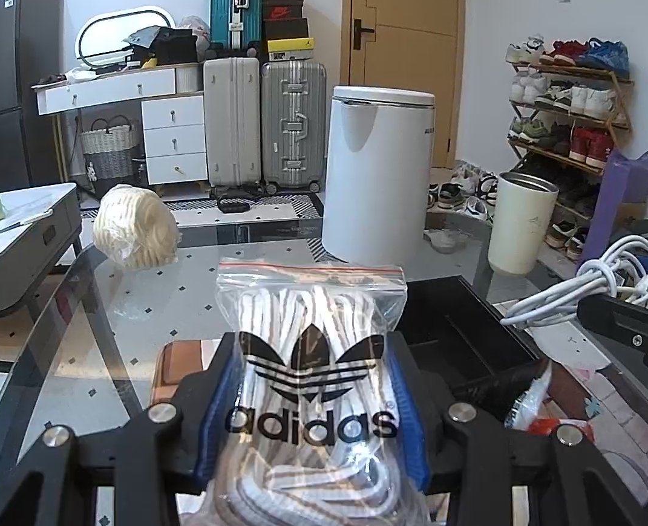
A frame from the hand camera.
Question: the depth at pixel <51, 229>? A rough figure will do. Don't use digits.
Answer: Eighty-eight centimetres

Question: the depth at pixel <187, 321>? A rough figure will do. Don't use digits.
Answer: Thirty-six centimetres

Question: the depth at pixel <595, 145>? A rough figure will do. Don't use digits.
Answer: One hundred twenty-one centimetres

Question: the depth at pixel <386, 29>? A rough figure will do. Don't use digits.
Answer: Two hundred twelve centimetres

